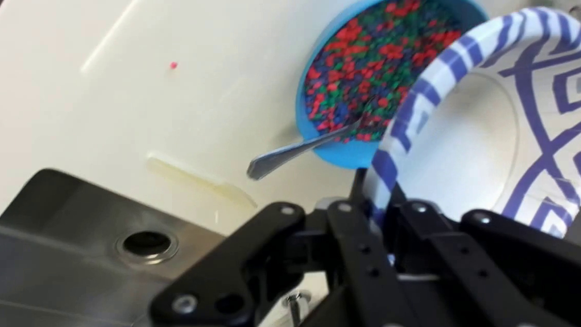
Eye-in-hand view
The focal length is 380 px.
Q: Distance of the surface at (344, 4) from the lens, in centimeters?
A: 32.4
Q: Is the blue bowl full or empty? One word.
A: Full
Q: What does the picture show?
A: A black robotic gripper holds a patterned bowl or plate above a white counter, near a blue bowl of colorful bits and a metal sink.
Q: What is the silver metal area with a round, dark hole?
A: It is a sink with a drain.
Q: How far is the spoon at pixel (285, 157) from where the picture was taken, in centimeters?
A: 33.1
